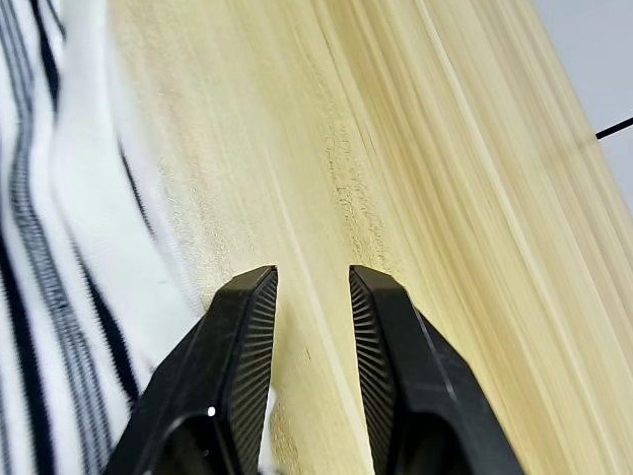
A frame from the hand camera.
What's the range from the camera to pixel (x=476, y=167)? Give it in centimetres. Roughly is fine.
Around 24 centimetres.
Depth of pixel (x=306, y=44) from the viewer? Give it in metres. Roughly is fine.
Around 0.17 metres.
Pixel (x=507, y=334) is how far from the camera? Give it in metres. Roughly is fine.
Around 0.19 metres.
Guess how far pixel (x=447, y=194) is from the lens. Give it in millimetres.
Around 204 millimetres.
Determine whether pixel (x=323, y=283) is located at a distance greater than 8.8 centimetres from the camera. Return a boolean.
True
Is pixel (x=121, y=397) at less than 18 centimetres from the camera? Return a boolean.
True
